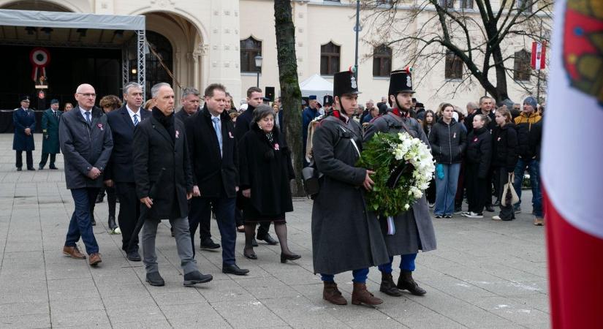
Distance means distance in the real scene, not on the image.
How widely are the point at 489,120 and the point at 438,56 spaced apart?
2461cm

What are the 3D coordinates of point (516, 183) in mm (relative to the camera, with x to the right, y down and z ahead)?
(3765, 327, 12727)

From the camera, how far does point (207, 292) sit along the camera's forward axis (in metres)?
6.94

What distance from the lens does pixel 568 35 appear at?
1.26 m

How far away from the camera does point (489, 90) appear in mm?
26125

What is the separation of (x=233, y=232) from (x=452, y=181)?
606 cm

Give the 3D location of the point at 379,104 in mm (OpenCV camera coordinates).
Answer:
(2093, -1594, 19438)

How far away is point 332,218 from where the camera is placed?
622 cm

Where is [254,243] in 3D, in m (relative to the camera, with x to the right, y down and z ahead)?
(-0.61, 1.04, 9.52)

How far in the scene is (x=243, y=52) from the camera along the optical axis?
39.2m

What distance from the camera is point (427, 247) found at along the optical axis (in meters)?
6.58

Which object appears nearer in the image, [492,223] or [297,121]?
[492,223]

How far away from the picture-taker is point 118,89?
4194 cm

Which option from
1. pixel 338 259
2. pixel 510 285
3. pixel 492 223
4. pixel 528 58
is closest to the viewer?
pixel 338 259

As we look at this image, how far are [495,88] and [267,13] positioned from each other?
53.5 ft

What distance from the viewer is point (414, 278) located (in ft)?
25.0

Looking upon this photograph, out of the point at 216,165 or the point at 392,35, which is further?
the point at 392,35

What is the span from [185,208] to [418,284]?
246cm

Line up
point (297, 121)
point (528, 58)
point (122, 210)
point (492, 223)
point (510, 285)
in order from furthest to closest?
point (528, 58) > point (297, 121) > point (492, 223) > point (122, 210) > point (510, 285)

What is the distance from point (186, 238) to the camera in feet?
23.5

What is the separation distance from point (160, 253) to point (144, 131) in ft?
7.92

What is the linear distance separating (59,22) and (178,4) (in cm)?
1396

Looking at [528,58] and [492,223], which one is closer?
[492,223]
